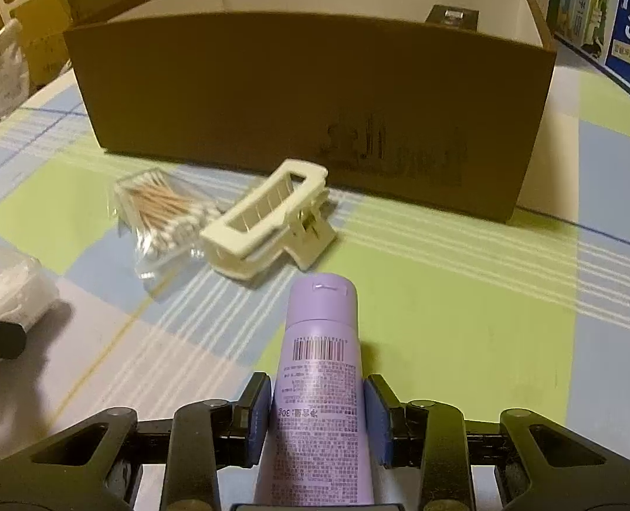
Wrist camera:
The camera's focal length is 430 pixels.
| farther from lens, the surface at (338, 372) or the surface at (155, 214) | The surface at (155, 214) |
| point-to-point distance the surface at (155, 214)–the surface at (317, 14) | 150 mm |
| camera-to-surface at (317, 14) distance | 210 mm |
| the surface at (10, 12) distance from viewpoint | 941 mm |
